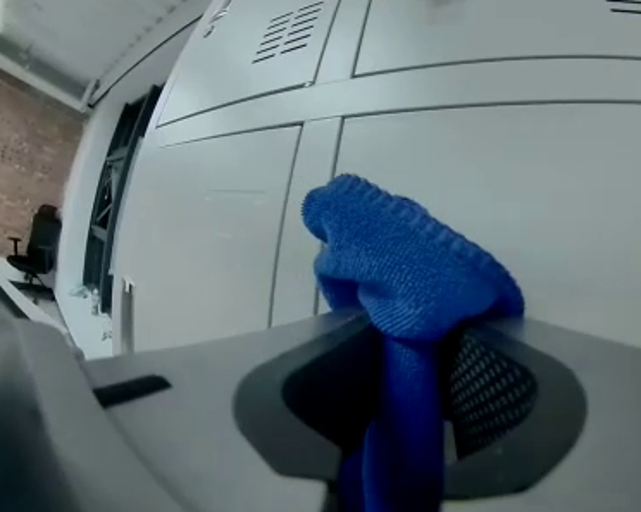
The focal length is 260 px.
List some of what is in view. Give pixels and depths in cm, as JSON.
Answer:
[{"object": "cloth", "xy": [407, 266], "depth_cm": 8.2}]

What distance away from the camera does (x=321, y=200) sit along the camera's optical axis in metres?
0.105

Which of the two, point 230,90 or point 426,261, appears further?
point 230,90

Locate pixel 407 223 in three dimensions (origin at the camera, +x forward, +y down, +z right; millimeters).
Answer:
(85, -10, 29)

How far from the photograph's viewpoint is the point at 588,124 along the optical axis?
66 mm

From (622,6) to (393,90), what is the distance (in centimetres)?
16.9

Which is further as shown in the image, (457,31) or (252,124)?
(252,124)

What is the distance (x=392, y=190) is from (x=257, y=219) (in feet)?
0.310

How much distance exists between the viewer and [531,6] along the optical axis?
2.87 inches

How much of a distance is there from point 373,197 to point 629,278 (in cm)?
11.7

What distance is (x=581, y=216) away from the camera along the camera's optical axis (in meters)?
0.073

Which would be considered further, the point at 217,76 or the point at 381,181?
the point at 217,76

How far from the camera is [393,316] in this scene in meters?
0.086

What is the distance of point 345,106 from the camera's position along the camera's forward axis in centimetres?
14.5

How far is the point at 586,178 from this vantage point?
7.0cm

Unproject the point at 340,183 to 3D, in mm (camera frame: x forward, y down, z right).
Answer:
(102, -28, 7)

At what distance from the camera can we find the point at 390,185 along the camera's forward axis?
0.414ft

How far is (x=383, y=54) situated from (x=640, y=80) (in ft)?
0.522
